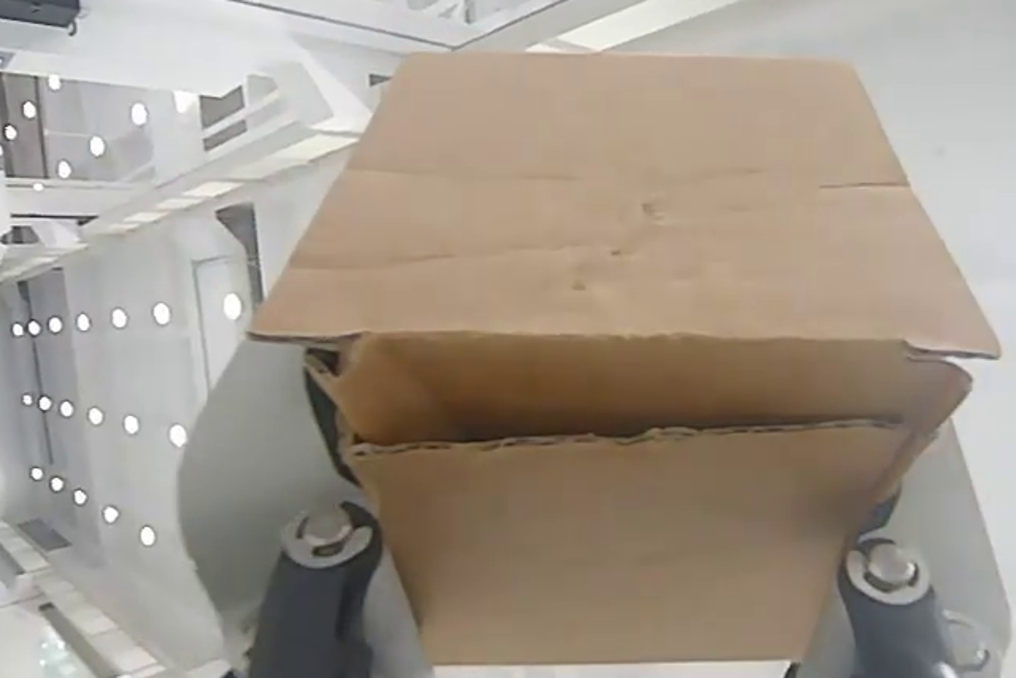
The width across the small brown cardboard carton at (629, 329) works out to 7.7 centimetres.
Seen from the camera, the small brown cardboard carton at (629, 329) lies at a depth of 8.4 centimetres.
